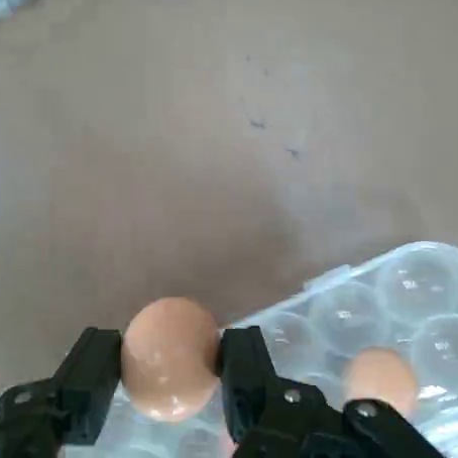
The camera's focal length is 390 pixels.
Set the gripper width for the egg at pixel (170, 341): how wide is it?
about 3.1 cm
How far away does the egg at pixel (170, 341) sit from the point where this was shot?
about 12.4 cm
